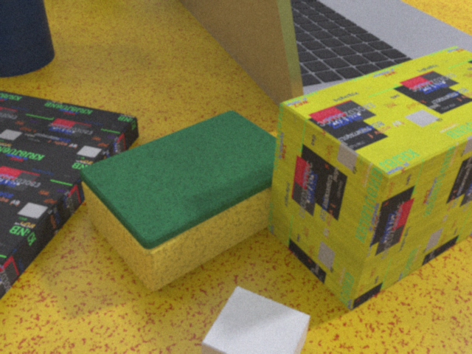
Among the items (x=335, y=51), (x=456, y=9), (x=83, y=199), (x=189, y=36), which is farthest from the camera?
(x=456, y=9)

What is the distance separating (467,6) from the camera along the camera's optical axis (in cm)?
55.8

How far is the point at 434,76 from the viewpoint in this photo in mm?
233

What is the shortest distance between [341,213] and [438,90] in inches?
3.06

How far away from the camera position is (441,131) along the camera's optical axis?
194 mm

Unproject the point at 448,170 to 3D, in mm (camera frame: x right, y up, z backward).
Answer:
(86, 3, -195)

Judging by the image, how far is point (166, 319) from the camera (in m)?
0.211

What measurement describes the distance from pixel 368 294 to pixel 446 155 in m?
0.072

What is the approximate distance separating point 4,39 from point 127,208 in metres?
0.232

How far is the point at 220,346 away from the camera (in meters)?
0.180

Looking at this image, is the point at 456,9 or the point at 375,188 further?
the point at 456,9

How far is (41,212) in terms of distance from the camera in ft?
0.786

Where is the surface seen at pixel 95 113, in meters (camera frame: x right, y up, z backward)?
(-0.092, 0.041, -0.315)

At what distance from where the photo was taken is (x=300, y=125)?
202 mm

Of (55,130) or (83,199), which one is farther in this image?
(55,130)

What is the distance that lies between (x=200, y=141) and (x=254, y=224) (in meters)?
0.054

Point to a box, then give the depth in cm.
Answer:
[376, 173], 17.4 cm

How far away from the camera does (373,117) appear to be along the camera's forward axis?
0.659ft
